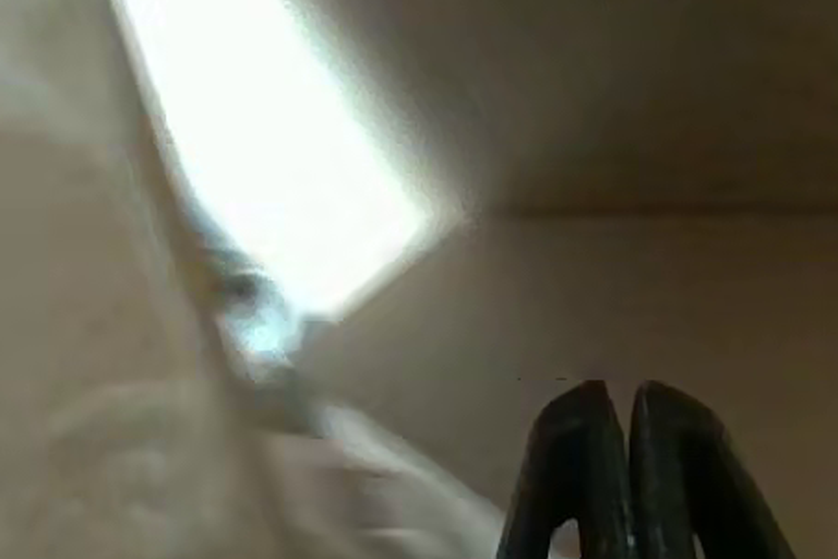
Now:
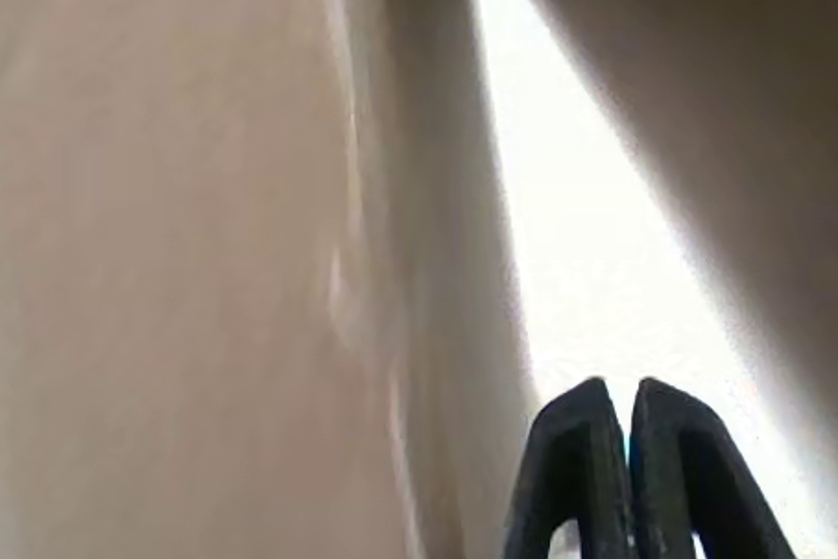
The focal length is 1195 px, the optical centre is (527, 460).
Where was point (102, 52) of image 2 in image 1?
out of view
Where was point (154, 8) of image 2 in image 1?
out of view
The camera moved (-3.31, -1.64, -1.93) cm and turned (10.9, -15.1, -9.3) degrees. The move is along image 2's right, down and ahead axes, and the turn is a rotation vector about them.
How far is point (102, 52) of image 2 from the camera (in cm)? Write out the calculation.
In image 1: out of view, so can't triangulate
Depth ≈ 12.3 cm
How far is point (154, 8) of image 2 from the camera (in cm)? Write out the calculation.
In image 1: out of view, so can't triangulate
Depth ≈ 12.3 cm
